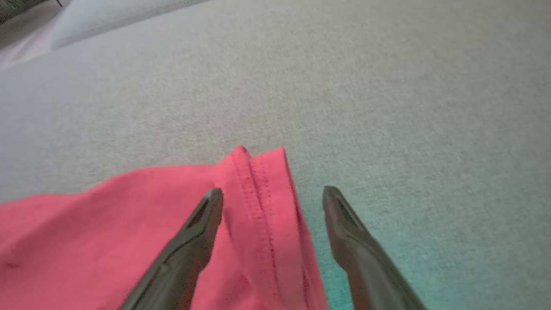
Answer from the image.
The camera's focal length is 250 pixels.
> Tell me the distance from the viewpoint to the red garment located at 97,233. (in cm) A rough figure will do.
The distance between the camera and the red garment located at 97,233 comes out to 13 cm.
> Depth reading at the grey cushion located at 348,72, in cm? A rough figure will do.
The range from the camera to the grey cushion located at 348,72 is 20 cm.
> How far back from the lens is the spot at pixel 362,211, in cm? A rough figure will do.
The spot at pixel 362,211 appears at a camera distance of 13 cm.
